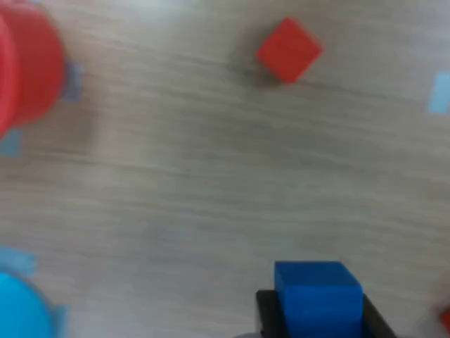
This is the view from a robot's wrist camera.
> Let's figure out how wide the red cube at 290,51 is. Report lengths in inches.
~1.0 inches
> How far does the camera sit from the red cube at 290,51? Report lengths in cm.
~22.3 centimeters
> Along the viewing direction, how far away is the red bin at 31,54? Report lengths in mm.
~202 millimeters
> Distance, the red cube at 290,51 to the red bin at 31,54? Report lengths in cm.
~12.5 centimeters
